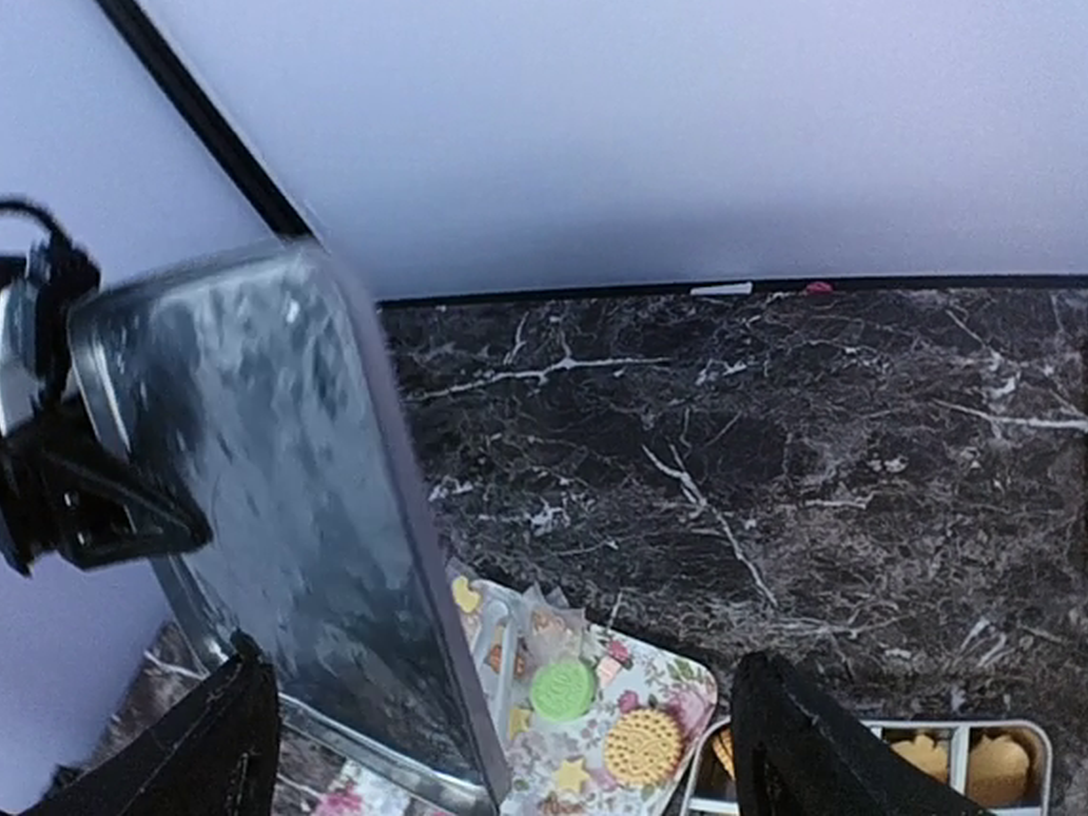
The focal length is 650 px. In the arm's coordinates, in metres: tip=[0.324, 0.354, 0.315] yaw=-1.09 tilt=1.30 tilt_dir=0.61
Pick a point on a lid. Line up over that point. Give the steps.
Lid: at (236, 377)
Where the gripper would land: below the picture
Offset right in the picture ~ -0.078 m
Offset up in the picture ~ 0.092 m
Picture right, in the arm's axes = (cos(yaw), sin(yaw)) = (cos(-1.09), sin(-1.09)) = (0.462, -0.887)
Picture up, in the arm's axes = (-sin(yaw), cos(yaw)) = (0.887, 0.462)
Move = offset right * picture right + offset up * picture up = -0.078 * (0.462, -0.887) + 0.092 * (0.887, 0.462) = (0.046, 0.112) m
Target = tip + move = (0.324, 0.354) + (0.046, 0.112) = (0.370, 0.466) m
Length of the move = sqrt(0.046**2 + 0.112**2) = 0.121 m
Lined up already (within 0.02 m)? 0.121 >= 0.02, so no
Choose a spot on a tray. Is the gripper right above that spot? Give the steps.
Tray: at (963, 740)
Where the gripper would land: below the picture
Offset right in the picture ~ 0.120 m
Offset up in the picture ~ 0.007 m
Picture right, in the arm's axes = (cos(yaw), sin(yaw)) = (cos(-1.09), sin(-1.09)) = (0.462, -0.887)
Picture up, in the arm's axes = (-sin(yaw), cos(yaw)) = (0.887, 0.462)
Move = offset right * picture right + offset up * picture up = 0.120 * (0.462, -0.887) + 0.007 * (0.887, 0.462) = (0.062, -0.103) m
Target = tip + move = (0.324, 0.354) + (0.062, -0.103) = (0.386, 0.251) m
Length of the move = sqrt(0.062**2 + (-0.103)**2) = 0.120 m
Lined up (within 0.02 m)? 0.120 >= 0.02, so no
